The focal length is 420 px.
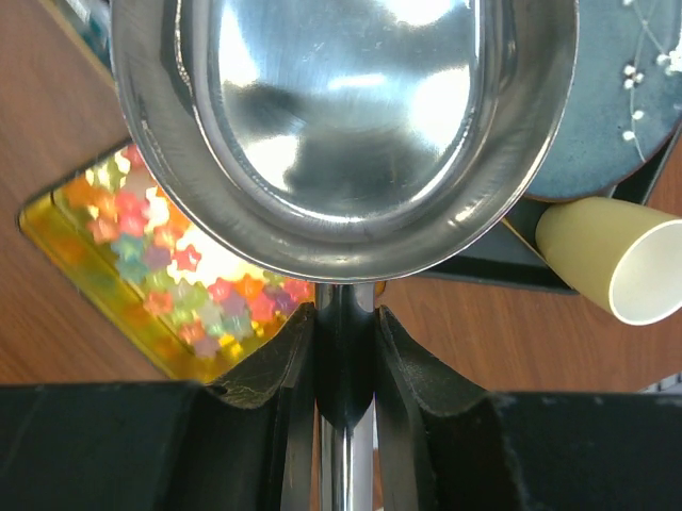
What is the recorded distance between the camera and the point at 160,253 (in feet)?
0.990

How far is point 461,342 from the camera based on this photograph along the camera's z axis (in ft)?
1.348

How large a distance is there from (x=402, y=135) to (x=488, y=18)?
0.129ft

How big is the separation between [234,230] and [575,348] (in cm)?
44.9

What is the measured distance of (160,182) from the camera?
0.107m

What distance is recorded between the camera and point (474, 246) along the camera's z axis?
1.196 ft

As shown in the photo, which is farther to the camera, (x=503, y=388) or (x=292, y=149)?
(x=503, y=388)

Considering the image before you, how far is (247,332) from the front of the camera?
34.0 cm

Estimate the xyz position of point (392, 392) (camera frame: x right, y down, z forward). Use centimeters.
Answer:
(0.9, 2.6, 8.3)

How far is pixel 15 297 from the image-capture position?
30.0cm

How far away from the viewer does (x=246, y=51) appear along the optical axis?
115mm

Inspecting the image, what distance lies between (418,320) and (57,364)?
303 millimetres

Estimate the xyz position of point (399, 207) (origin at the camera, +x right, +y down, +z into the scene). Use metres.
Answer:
(0.015, -0.017, 0.127)

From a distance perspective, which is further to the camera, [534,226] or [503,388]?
[503,388]

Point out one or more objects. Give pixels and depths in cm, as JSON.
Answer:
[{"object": "empty scoop bowl", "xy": [341, 118], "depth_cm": 12.1}, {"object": "dark plate", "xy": [607, 96], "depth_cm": 32.6}, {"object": "yellow cup", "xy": [618, 266], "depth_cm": 27.9}]

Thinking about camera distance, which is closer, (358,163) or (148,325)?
(358,163)

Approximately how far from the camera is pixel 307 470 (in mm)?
114

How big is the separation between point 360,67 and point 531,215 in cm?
29.0
